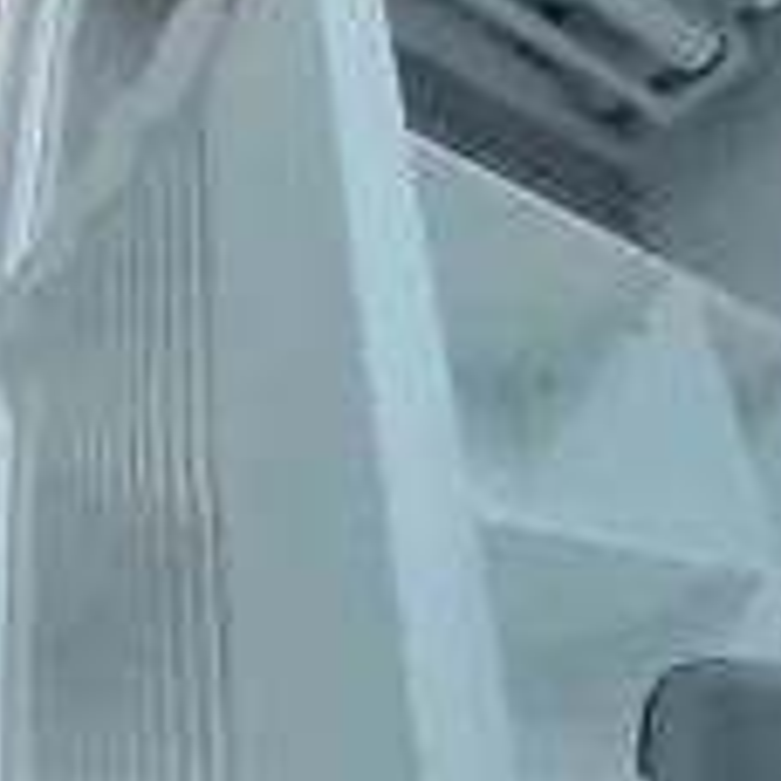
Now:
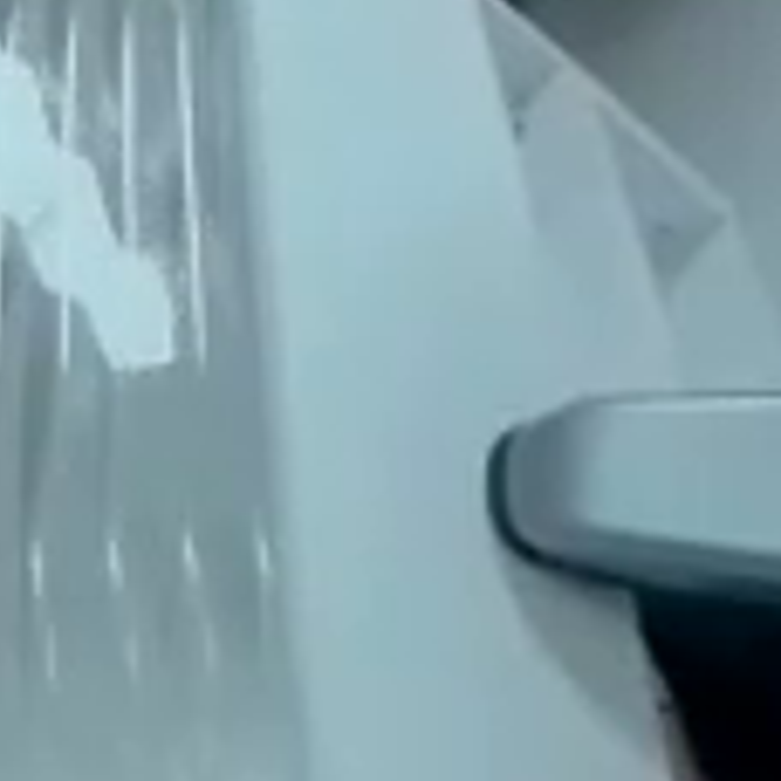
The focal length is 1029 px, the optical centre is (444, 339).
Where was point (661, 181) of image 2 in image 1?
[741, 332]
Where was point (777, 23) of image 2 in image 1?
out of view
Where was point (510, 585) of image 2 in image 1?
out of view
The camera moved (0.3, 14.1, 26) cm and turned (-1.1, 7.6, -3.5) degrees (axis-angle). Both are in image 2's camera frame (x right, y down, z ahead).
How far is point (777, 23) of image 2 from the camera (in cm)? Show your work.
Same point in image 1: out of view, so can't triangulate
Estimated depth ≈ 144.3 cm
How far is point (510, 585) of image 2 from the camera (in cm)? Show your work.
Same point in image 1: out of view, so can't triangulate
Estimated depth ≈ 15.4 cm
